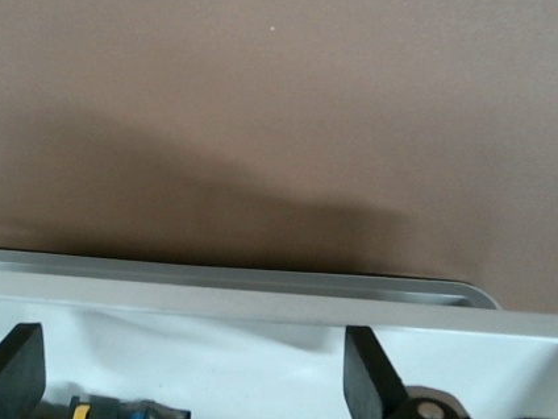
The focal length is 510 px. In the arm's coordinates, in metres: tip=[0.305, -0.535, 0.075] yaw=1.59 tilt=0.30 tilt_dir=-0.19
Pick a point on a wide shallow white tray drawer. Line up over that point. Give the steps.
Wide shallow white tray drawer: pixel (198, 334)
Spot straight below the gripper: (200, 318)
Error right in the picture ≈ -0.001 m
Error up in the picture ≈ -0.007 m
Picture right, in the arm's axes = (cos(yaw), sin(yaw)) = (cos(1.59), sin(1.59)) = (-0.019, 1.000)
Picture up, in the arm's axes = (-sin(yaw), cos(yaw)) = (-1.000, -0.019)
Move = error right × picture right + error up × picture up = -0.001 × (-0.019, 1.000) + (-0.007) × (-1.000, -0.019) = (0.007, -0.001) m
Target = tip + move = (0.305, -0.535) + (0.007, -0.001) = (0.312, -0.536) m
Length of the move = √(0.007² + (-0.001)²) = 0.007 m
Lined up before moving (within 0.02 m)? 0.007 < 0.02, so yes
